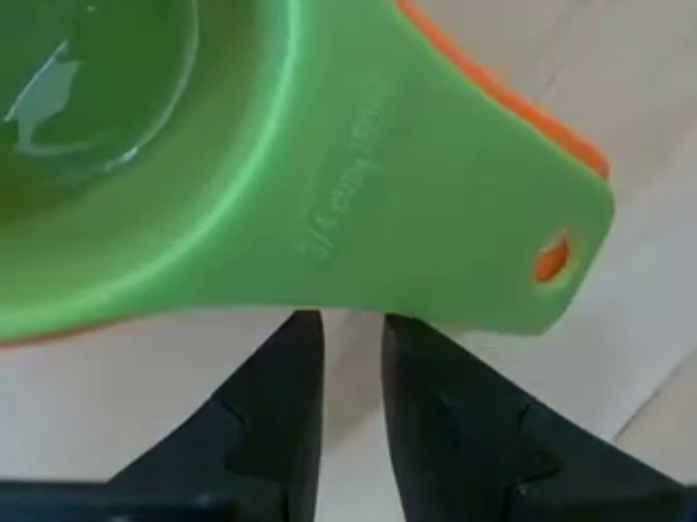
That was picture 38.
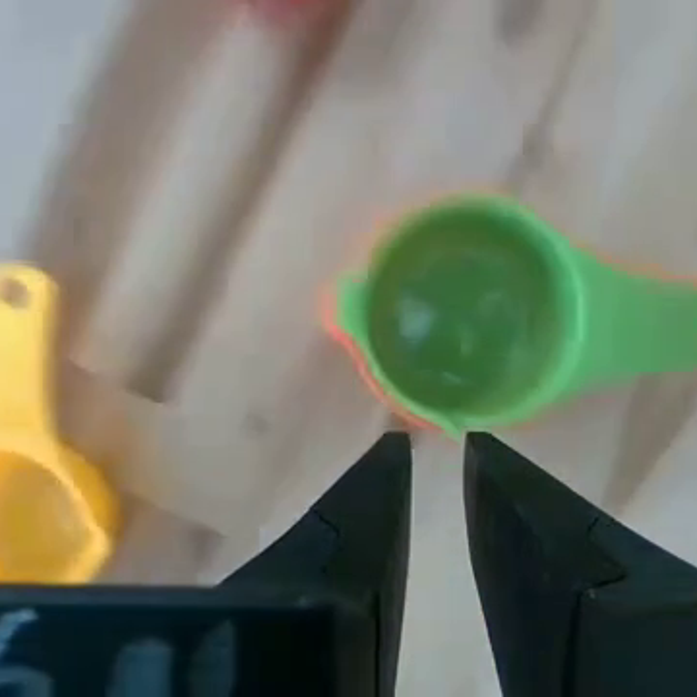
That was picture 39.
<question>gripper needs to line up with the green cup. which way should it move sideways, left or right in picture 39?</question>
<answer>right</answer>
